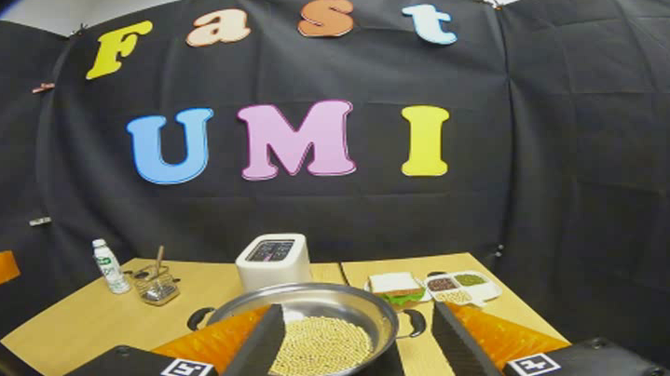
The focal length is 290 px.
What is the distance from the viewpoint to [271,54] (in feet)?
2.702

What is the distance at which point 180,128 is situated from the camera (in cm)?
86.7

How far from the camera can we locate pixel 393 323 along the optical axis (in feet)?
1.105

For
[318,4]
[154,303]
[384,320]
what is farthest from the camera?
[318,4]

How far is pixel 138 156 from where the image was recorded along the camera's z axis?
33.89 inches

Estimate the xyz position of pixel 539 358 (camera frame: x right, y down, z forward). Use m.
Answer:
(0.067, 0.063, 0.055)

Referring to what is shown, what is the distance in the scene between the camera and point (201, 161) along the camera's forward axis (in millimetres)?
892

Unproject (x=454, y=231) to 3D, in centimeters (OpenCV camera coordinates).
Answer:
(41.1, 16.4, 90.5)

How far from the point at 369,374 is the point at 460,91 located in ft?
3.065

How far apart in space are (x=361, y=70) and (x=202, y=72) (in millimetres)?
557

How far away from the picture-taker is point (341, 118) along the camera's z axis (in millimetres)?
851

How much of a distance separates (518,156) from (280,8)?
3.444ft

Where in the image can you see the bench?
[75, 329]

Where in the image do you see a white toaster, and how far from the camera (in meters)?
(272, 260), 0.530 meters

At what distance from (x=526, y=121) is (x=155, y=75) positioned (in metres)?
1.377

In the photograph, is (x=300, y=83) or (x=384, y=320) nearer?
(x=384, y=320)

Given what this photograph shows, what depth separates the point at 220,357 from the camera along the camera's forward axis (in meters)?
0.079

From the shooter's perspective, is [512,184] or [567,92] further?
[512,184]

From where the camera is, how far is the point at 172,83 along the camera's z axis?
0.834 meters
